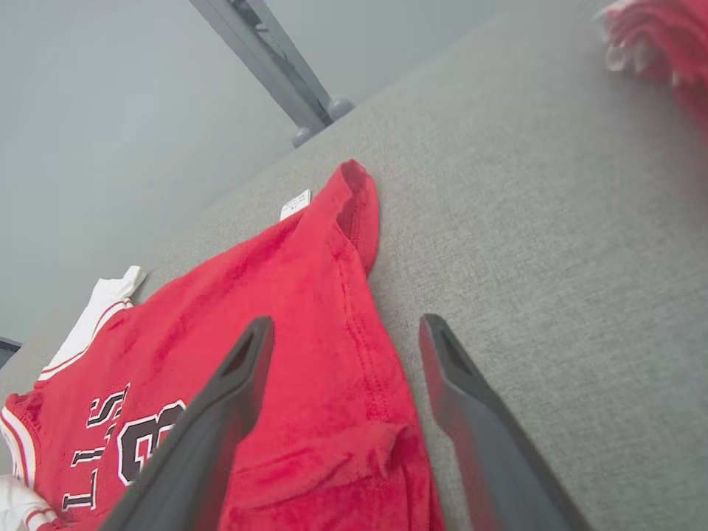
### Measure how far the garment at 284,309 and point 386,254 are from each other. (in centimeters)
7.0 centimeters

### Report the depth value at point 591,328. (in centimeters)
14.1 centimeters

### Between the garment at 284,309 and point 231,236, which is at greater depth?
Point 231,236

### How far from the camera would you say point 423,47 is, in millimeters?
566 millimeters

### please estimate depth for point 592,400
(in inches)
5.1 inches

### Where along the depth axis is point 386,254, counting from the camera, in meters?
0.220 meters

